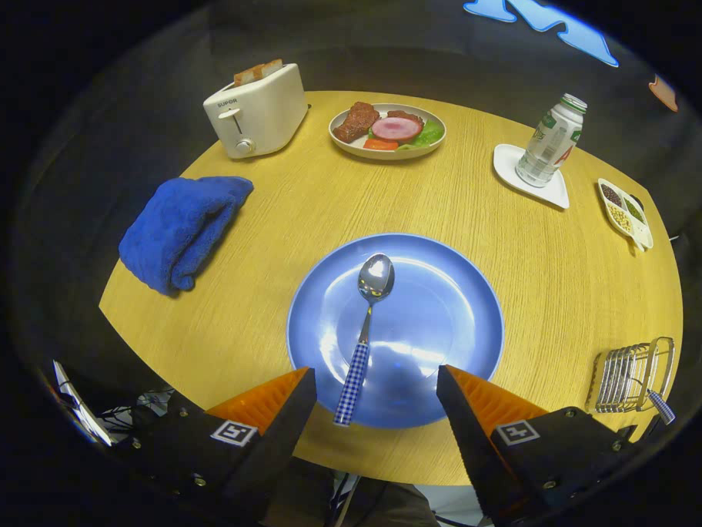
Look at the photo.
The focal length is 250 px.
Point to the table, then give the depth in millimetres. (545, 296), 232 mm
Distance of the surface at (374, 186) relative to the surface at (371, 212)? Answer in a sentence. distance from the surface at (371, 212) to the surface at (374, 186) is roughly 54 mm
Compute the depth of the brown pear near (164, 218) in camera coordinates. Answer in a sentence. I can't tell, because I don't see any brown pear.
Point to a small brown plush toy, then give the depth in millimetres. I can't answer that: there isn't a small brown plush toy in the photo.
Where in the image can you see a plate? (452, 296)
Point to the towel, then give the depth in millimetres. (178, 229), 258 mm
